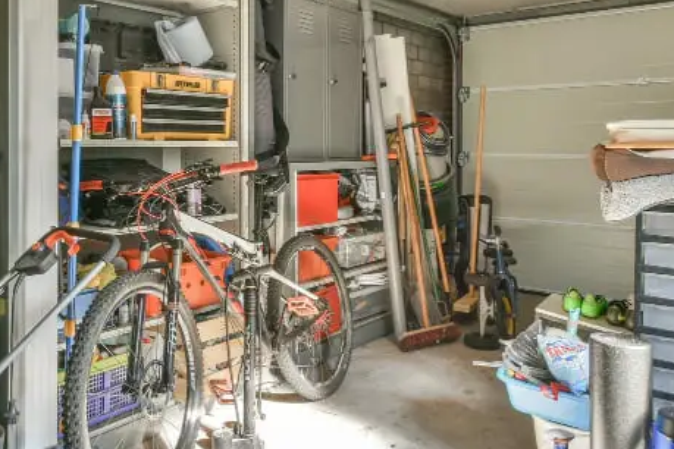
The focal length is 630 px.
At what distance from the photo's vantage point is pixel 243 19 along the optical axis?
2.91 metres

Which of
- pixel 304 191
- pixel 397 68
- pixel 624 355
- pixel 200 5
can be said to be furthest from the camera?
pixel 397 68

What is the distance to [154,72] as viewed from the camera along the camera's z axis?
2.49m

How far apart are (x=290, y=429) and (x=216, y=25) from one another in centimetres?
189

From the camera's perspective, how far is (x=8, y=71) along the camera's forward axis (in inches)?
75.4

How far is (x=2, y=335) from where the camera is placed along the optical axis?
6.80 feet

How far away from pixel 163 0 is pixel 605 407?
2.37 meters

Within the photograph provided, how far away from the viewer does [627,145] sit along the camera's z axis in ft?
6.97

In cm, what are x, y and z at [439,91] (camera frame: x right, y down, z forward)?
(82, -113, 541)

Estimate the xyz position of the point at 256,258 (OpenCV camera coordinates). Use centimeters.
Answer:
(-34, 13, 259)

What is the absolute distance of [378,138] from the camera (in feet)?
13.0

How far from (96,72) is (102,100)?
0.38ft

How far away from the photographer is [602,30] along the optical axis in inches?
190

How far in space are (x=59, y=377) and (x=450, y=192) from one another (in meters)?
3.59

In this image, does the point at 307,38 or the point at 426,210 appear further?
the point at 426,210

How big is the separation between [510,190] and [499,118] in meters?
0.58

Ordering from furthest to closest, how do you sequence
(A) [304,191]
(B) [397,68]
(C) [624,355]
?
(B) [397,68]
(A) [304,191]
(C) [624,355]

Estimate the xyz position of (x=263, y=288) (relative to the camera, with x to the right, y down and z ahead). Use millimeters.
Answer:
(-353, 283, 2912)

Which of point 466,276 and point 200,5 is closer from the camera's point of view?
point 200,5

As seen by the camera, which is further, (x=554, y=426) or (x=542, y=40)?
(x=542, y=40)

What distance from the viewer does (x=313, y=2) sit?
355 centimetres

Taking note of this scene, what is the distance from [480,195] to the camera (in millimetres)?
5170

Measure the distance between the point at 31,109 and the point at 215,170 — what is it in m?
0.71
